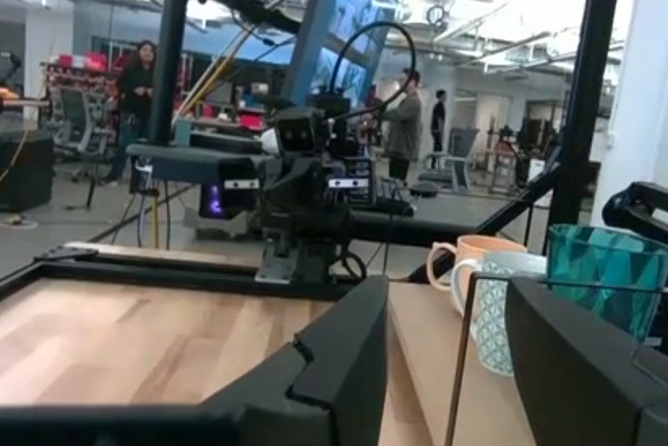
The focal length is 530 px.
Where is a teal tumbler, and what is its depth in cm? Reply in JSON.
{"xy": [600, 257], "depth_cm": 36.0}
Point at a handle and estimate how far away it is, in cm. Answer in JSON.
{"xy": [438, 284], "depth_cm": 67.4}
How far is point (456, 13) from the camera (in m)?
4.43
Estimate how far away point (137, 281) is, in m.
0.57
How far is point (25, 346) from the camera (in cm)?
41.8
